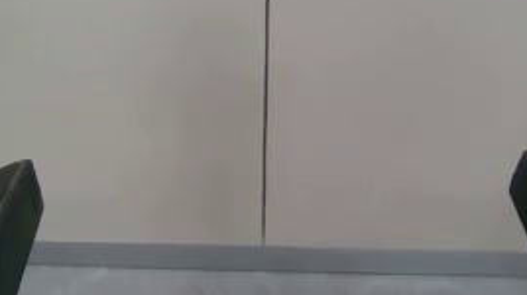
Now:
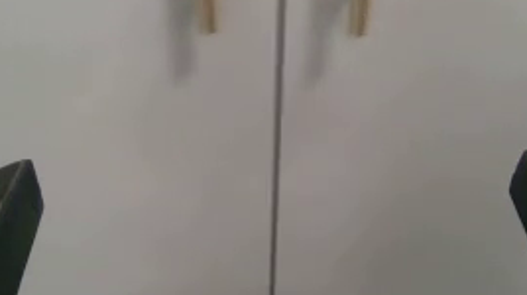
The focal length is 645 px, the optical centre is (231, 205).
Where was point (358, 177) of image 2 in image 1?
[324, 13]
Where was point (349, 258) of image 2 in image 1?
[320, 89]
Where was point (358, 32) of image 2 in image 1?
out of view
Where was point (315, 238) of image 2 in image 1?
[295, 70]
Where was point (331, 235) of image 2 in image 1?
[306, 66]
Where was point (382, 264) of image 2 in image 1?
[345, 93]
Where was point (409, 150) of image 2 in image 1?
out of view
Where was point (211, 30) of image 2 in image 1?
out of view
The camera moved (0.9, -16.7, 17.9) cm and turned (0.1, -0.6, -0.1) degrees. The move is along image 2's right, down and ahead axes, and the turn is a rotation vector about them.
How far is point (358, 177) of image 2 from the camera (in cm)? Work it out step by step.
In image 1: (324, 13)
Lens distortion: small
Corrected for the turn = (324, 13) rotated by (-0.1, 0.6, 0.1) degrees = (331, 14)
Parallax in y = 14 - 177 = -163 px
Pixels from centre = 14 - 205 = -191 px
Depth = (focal length * move down - pixels from centre * move ahead) / parallax = (645 * (-16.7) - (-191) * 17.9) / (-163) = (-10771.5 - (-3418.9)) / (-163) = -7352.6 / (-163) = 45.1 cm
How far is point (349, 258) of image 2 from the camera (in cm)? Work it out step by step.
In image 1: (320, 89)
Lens distortion: small
Corrected for the turn = (320, 89) rotated by (-0.1, 0.6, 0.1) degrees = (327, 90)
Parallax in y = 90 - 258 = -168 px
Pixels from centre = 90 - 205 = -115 px
Depth = (focal length * move down - pixels from centre * move ahead) / parallax = (645 * (-16.7) - (-115) * 17.9) / (-168) = (-10771.5 - (-2058.5)) / (-168) = -8713 / (-168) = 51.9 cm
